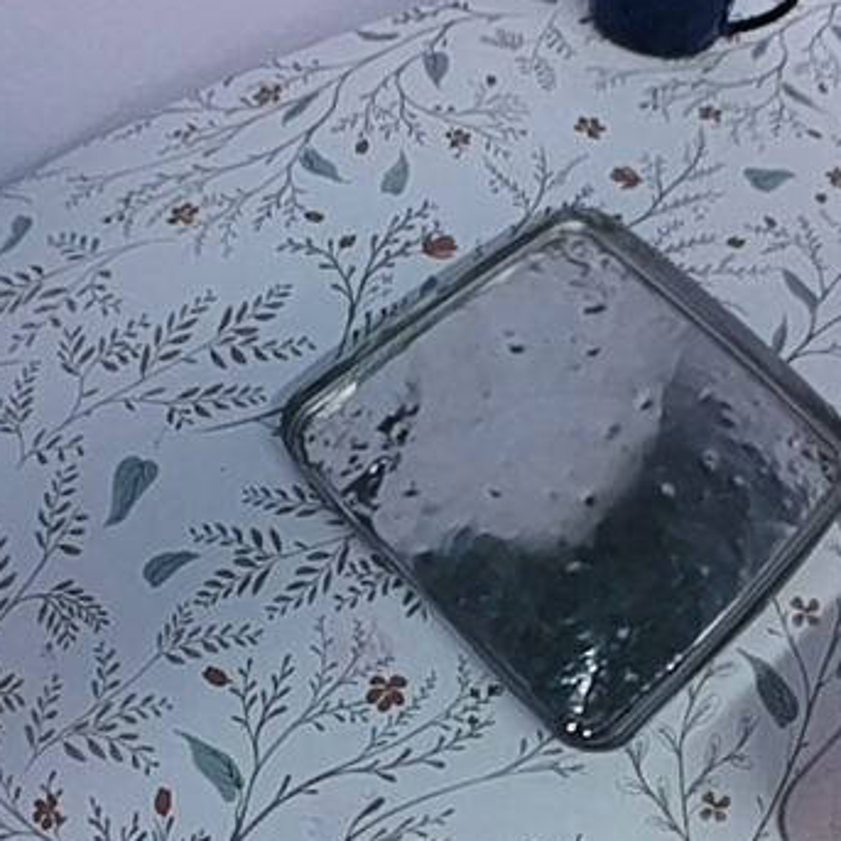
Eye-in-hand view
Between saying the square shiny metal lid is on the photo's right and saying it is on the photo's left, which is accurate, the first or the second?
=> The first.
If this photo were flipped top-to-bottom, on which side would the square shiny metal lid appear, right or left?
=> Right.
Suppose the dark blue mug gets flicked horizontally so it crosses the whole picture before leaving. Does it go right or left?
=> Left.
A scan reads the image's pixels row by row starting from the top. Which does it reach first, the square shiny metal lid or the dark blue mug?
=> The dark blue mug.
